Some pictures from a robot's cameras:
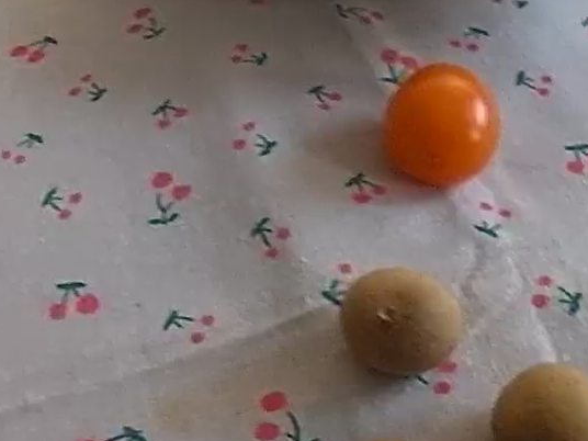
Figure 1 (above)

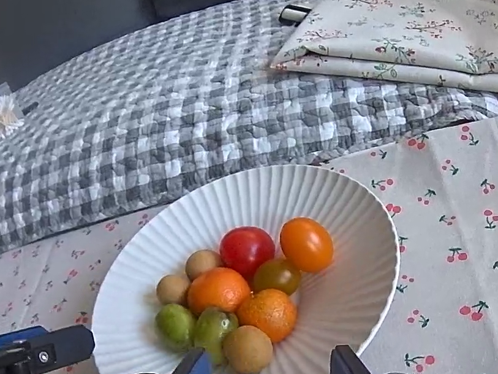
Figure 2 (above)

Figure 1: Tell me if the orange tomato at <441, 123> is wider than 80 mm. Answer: No
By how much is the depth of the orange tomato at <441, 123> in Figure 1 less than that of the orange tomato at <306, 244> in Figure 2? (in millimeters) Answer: 73 mm
